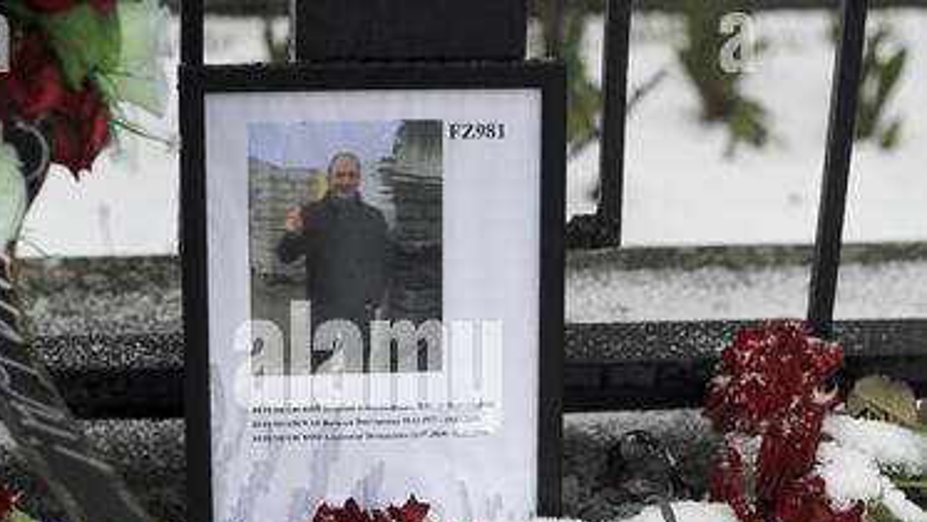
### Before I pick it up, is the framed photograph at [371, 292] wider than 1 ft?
Nope.

